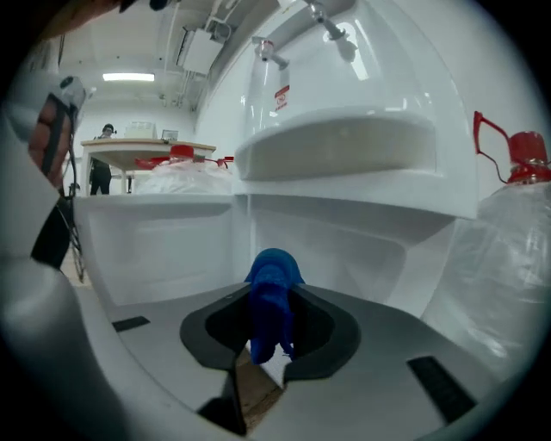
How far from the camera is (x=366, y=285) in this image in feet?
0.770

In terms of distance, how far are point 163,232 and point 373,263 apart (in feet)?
1.333

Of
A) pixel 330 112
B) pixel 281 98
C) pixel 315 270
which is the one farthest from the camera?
pixel 315 270

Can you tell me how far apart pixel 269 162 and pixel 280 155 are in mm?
19

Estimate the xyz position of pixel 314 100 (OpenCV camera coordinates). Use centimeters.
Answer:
(5.0, -15.5, 13.2)

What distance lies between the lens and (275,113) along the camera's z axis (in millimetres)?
181

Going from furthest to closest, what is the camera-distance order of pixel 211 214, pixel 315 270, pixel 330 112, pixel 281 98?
pixel 315 270 > pixel 211 214 > pixel 281 98 > pixel 330 112

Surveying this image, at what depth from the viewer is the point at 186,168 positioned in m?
0.248

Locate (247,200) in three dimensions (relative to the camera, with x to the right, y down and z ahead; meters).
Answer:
(-0.057, -0.037, 0.253)

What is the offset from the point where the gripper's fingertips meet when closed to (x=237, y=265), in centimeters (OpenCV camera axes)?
(-8.1, 5.2, 16.9)

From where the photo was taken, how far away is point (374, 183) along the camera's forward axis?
7.3 centimetres

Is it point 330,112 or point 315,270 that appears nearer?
point 330,112

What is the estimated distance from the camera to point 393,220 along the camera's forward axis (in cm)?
19.7

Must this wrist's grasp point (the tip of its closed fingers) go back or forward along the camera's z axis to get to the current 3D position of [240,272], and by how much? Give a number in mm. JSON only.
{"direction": "forward", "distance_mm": 173}

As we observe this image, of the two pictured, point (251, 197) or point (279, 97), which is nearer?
point (279, 97)

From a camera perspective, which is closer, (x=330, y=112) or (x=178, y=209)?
(x=330, y=112)

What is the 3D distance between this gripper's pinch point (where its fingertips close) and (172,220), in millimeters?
199

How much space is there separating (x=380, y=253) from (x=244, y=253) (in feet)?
0.933

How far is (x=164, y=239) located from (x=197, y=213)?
0.079 metres

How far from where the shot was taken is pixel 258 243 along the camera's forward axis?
0.273 m

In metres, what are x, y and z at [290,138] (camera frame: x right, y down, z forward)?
(0.011, -0.063, 0.092)

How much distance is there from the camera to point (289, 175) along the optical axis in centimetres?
12.3

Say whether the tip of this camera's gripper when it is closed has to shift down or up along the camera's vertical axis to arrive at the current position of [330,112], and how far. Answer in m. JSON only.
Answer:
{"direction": "up", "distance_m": 0.120}

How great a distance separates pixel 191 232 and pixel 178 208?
0.053 metres

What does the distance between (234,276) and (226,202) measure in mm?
170

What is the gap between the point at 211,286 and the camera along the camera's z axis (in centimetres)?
25.7

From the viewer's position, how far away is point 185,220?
0.207 meters
